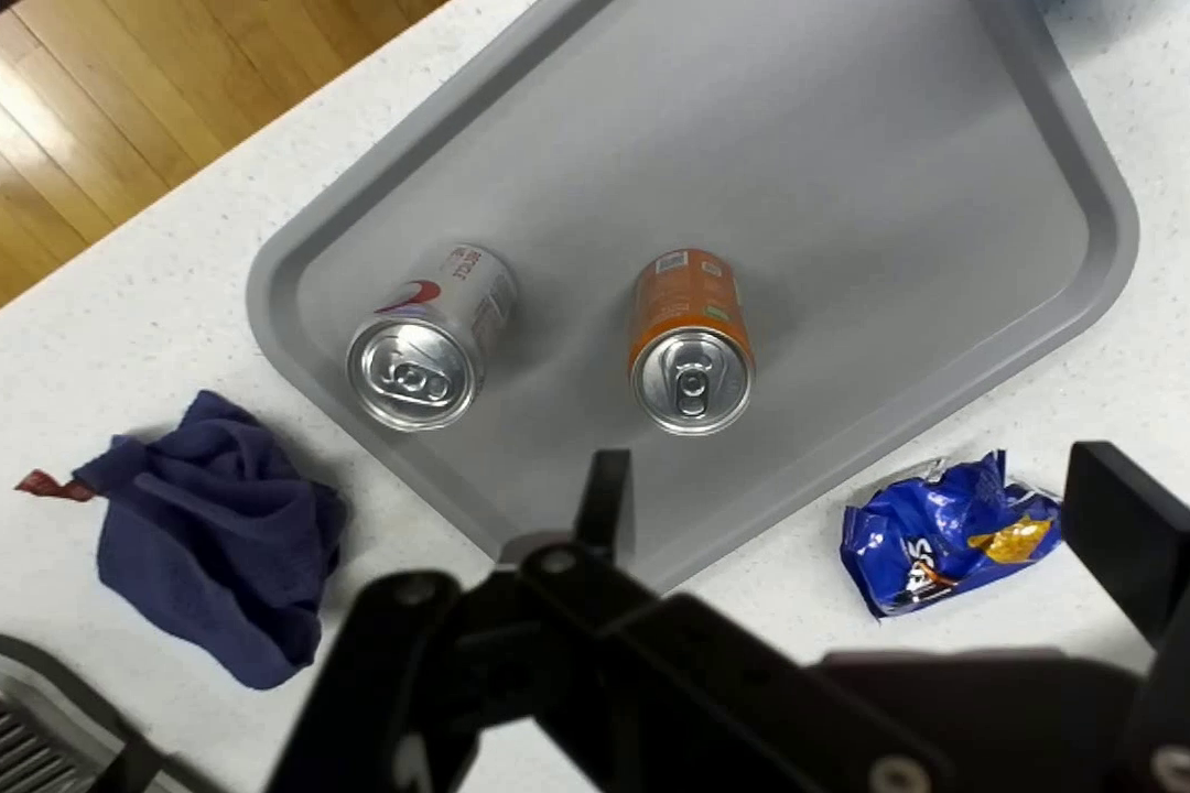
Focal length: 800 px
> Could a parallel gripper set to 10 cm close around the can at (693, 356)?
yes
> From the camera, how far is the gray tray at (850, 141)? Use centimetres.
40.9 cm
